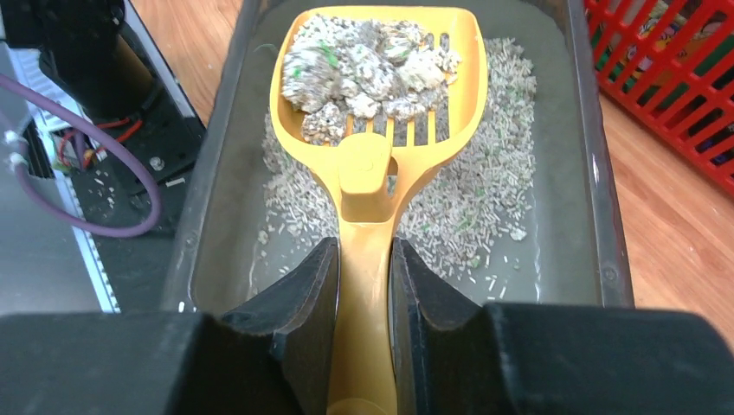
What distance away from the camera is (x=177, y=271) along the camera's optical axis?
0.197m

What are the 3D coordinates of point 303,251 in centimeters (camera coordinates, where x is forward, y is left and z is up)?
(28.0, 4.5, -3.5)

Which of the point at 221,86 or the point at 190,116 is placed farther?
the point at 190,116

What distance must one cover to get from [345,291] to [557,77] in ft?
0.746

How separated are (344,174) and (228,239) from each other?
0.515 feet

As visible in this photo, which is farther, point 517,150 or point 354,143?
point 517,150

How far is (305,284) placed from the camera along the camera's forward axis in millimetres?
96

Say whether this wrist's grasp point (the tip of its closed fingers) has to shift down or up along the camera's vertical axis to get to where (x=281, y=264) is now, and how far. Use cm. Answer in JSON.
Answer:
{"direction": "down", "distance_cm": 2.7}

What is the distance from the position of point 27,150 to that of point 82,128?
181 millimetres

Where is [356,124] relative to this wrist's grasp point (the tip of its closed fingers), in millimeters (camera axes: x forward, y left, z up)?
(37, -2, 58)

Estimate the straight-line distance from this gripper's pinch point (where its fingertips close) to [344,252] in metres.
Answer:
0.014

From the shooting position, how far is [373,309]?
4.93 inches

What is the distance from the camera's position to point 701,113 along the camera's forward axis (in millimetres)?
259

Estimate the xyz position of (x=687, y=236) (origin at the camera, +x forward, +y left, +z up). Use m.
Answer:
(0.276, -0.244, -0.023)

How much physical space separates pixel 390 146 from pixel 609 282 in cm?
13.5

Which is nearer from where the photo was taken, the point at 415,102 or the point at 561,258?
the point at 415,102

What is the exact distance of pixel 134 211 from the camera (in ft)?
0.981

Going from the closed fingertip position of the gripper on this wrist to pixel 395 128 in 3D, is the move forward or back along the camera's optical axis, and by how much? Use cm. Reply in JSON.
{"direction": "forward", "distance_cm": 3.7}

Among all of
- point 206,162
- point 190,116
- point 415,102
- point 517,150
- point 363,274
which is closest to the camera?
point 363,274

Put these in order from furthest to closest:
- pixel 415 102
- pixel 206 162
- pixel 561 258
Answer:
pixel 561 258
pixel 206 162
pixel 415 102

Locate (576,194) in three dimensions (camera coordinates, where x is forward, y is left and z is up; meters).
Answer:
(0.224, -0.130, 0.007)

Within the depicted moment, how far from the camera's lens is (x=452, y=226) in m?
0.282

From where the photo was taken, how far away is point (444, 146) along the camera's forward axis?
6.11 inches

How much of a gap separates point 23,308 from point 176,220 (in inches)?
4.90

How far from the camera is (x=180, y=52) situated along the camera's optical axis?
373 millimetres

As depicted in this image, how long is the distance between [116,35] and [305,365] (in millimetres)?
295

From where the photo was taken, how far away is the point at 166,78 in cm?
35.9
